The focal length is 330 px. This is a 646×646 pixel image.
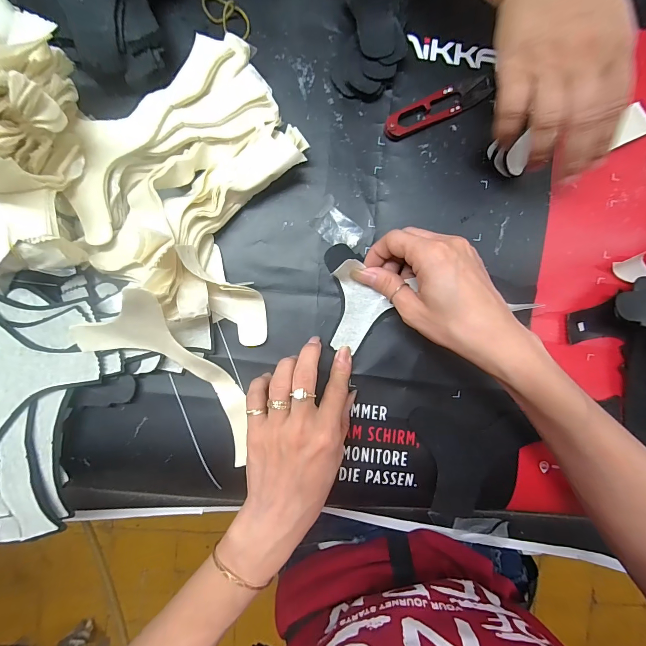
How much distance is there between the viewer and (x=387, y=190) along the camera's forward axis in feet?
0.956

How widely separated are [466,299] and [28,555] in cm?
136.4

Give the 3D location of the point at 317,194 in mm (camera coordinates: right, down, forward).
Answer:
(-5, -110, 286)

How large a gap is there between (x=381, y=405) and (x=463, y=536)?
22.1 centimetres

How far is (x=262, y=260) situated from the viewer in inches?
11.31

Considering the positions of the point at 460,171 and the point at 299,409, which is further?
the point at 460,171

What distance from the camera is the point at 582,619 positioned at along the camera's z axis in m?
1.068

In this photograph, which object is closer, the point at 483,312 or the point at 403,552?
the point at 483,312

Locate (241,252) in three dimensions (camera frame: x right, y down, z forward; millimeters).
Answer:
(-70, -61, 285)

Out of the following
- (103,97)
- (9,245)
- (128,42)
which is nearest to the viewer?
(9,245)

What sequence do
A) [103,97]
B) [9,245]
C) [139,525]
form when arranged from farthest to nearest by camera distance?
1. [139,525]
2. [103,97]
3. [9,245]

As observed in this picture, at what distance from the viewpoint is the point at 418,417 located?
297 mm

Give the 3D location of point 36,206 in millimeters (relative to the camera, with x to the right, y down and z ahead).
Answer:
(-191, -78, 222)

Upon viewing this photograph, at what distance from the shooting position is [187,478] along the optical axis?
291mm

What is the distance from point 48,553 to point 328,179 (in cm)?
130.2

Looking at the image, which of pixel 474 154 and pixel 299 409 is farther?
pixel 474 154

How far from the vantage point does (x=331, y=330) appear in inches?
11.51

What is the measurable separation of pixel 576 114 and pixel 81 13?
341 millimetres

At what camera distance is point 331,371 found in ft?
0.932

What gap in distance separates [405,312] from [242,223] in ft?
0.512

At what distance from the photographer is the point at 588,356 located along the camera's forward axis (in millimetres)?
308

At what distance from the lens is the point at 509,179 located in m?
0.296

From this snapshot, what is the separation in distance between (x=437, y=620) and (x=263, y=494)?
0.155m
